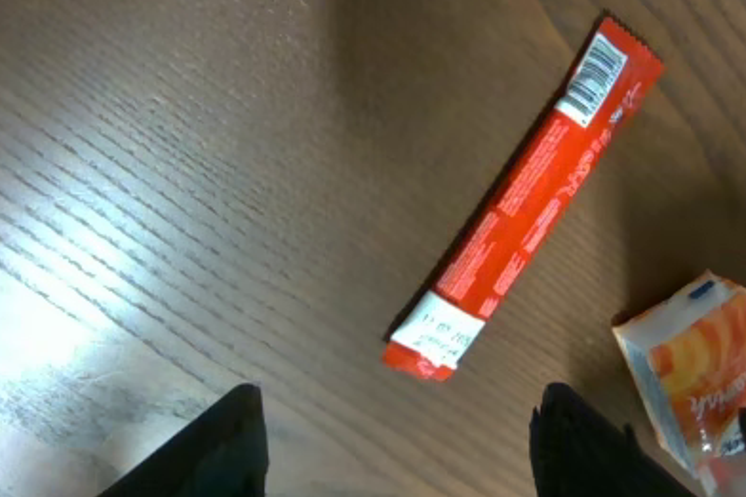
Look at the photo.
The lateral correction needed for the white barcode label at <604, 61> is to the right.
In the gripper's forward direction, the gap from the tips to the white barcode label at <604, 61> measures 15.8 cm.
According to the wrist camera, the white barcode label at <604, 61> sits relative to the claw's center line at 1.6 cm up.
